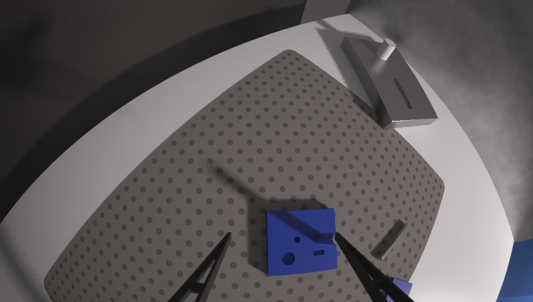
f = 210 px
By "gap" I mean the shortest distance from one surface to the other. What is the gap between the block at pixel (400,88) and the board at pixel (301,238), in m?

Roughly 0.181 metres.

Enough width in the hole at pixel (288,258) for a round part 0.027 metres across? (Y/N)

N.

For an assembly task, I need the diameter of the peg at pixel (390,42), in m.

Roughly 0.029 metres.

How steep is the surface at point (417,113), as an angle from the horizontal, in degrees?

Roughly 0°.

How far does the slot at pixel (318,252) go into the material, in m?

Roughly 0.004 metres.

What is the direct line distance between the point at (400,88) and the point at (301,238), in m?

Roughly 0.349 metres.

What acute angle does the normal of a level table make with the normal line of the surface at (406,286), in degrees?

Roughly 0°.

